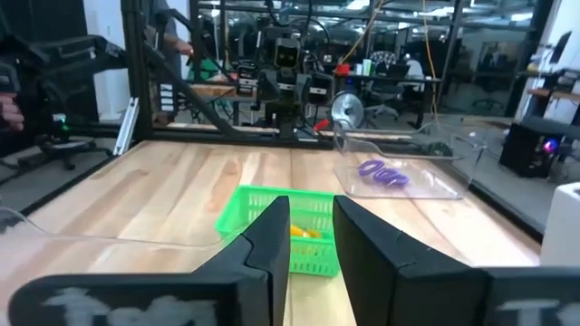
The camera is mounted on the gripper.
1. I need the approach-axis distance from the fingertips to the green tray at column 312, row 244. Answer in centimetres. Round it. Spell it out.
Sixteen centimetres
